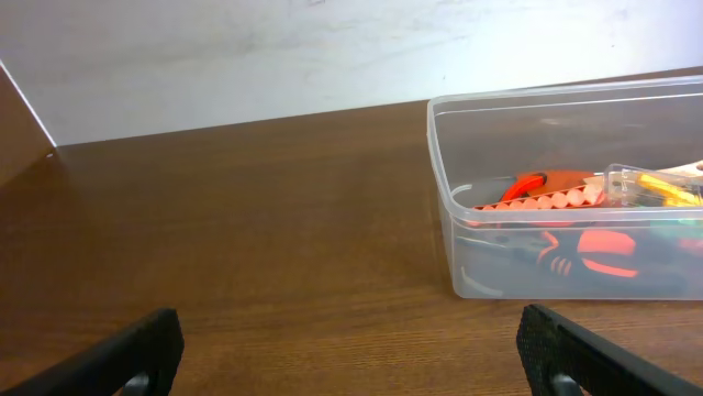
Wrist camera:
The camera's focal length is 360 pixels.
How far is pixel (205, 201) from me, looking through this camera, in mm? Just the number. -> 439
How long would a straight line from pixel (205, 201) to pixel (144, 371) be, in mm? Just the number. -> 385
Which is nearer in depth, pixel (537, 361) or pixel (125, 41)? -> pixel (537, 361)
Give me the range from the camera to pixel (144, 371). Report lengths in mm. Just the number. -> 80
